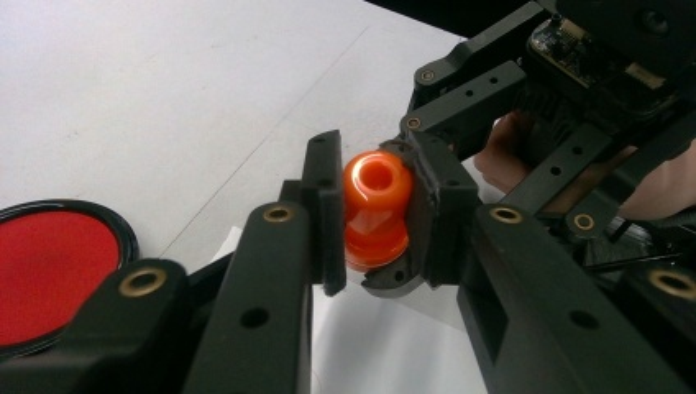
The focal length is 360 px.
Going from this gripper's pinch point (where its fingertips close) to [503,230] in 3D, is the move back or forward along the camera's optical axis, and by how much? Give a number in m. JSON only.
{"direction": "back", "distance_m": 0.040}

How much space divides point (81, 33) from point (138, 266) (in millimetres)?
278

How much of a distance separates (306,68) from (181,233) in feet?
0.579

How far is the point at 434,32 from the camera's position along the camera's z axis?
1.291ft

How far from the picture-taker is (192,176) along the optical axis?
0.195 m

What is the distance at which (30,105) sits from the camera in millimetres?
200

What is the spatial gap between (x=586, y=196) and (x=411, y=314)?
96 mm

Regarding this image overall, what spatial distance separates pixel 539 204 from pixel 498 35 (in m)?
0.069

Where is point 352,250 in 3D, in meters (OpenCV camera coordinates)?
(0.001, 0.015, 0.103)

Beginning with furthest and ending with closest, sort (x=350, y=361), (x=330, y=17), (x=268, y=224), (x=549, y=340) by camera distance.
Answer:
(x=330, y=17) → (x=350, y=361) → (x=268, y=224) → (x=549, y=340)

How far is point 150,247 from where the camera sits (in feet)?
0.536

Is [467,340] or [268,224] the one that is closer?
[268,224]

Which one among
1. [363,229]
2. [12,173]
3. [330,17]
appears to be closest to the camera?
[363,229]

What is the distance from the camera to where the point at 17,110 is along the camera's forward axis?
196mm

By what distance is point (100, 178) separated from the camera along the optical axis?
0.181 m

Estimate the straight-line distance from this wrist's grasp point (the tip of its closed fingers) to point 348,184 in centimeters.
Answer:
1.1

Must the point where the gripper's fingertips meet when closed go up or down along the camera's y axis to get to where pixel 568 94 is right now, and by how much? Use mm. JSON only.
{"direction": "up", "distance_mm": 30}

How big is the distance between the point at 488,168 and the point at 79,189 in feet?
0.658

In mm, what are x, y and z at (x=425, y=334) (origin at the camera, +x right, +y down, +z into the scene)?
(37, 64, 167)

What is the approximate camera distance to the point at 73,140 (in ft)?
0.630

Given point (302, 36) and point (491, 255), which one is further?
point (302, 36)

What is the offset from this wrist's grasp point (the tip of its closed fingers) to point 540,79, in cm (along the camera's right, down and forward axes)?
(6.5, -3.8, 2.0)

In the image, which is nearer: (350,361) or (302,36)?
(350,361)

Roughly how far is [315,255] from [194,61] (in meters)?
0.238

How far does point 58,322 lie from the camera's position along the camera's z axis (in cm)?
12.6

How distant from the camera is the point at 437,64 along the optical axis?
0.457 ft

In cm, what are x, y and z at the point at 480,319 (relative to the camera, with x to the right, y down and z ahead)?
(2.7, 2.5, 7.3)
